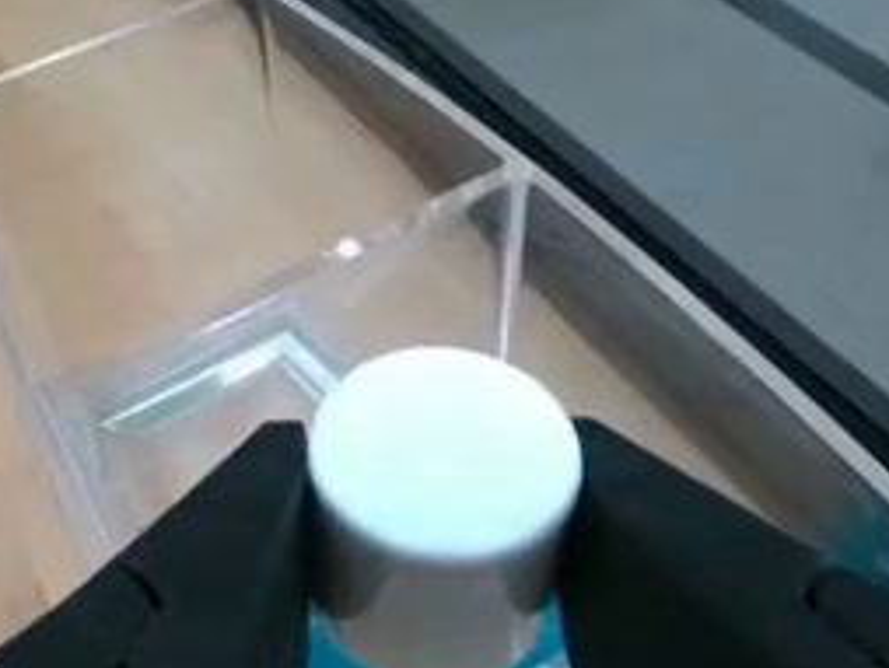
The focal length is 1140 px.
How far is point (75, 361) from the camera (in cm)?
22.7
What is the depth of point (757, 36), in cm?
164.8
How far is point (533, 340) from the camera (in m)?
0.221
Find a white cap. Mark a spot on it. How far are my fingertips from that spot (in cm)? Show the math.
Where the fingertips would meet: at (425, 463), depth ≈ 10.9 cm
White cap: at (446, 456), depth ≈ 9.2 cm
Forward = object depth - fingertip depth = 9.2 - 10.9 = -1.7 cm
Right of the fingertips ≈ 0.0 cm
Down from the fingertips ≈ -0.3 cm
Straight-line distance = sqrt(forward^2 + right^2 + down^2) = sqrt((-1.7)^2 + 0.0^2 + (-0.3)^2) = 1.7 cm
